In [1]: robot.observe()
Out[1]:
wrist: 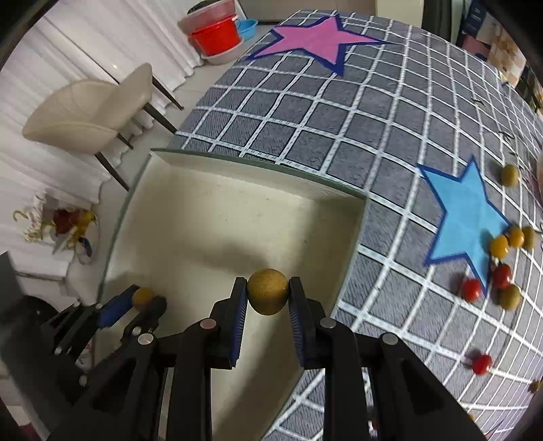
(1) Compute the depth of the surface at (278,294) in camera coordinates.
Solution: 4.1 inches
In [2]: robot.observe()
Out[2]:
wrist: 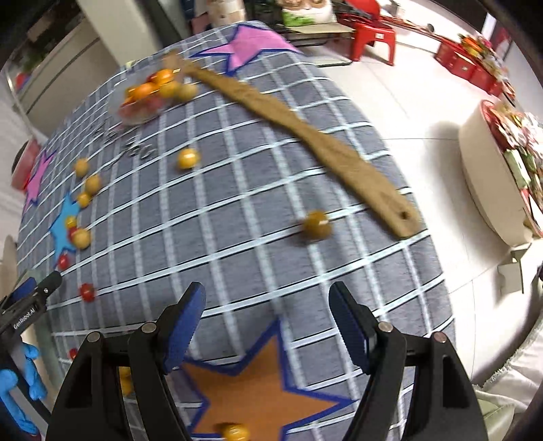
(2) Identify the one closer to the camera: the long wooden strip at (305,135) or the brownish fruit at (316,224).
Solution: the brownish fruit
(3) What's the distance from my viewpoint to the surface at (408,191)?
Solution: 6.2 inches
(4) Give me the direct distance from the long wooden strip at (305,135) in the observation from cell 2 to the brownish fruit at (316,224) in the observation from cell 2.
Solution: 3.6 inches
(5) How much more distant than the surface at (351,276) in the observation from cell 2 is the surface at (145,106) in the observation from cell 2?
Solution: 1.7 inches
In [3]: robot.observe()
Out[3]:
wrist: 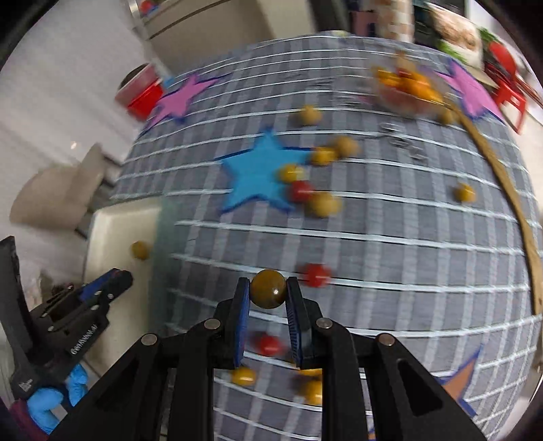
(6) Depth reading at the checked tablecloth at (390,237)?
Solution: 6.7 inches
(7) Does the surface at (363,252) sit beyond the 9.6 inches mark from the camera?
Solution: nope
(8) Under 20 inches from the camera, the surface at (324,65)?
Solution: yep
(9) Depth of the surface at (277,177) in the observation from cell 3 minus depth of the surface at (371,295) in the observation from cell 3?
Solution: 2.6 inches
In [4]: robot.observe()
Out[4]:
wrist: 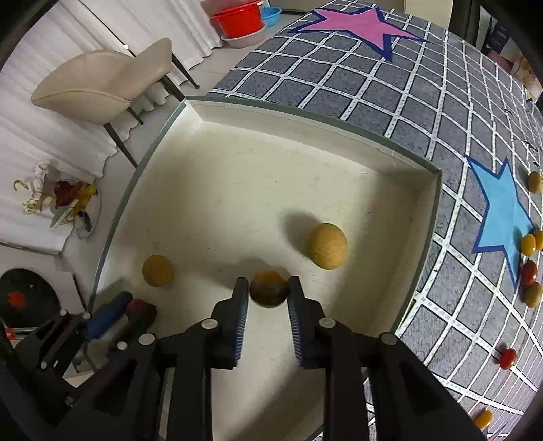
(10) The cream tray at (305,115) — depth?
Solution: 4.8 inches
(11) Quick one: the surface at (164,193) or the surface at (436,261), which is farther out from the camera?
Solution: the surface at (164,193)
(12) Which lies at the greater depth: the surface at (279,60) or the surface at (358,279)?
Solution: the surface at (279,60)
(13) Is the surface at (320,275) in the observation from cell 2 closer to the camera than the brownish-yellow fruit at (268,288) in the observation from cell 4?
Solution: nope
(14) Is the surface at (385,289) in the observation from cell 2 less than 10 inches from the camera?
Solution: yep
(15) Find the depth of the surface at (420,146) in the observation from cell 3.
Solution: 7.2 inches
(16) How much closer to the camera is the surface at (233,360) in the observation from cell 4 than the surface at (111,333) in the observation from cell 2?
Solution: 3.7 inches
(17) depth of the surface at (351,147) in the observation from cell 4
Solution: 4.9 inches
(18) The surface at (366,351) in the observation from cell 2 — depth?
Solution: 2.4 inches
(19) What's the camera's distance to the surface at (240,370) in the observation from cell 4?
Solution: 4.9 inches
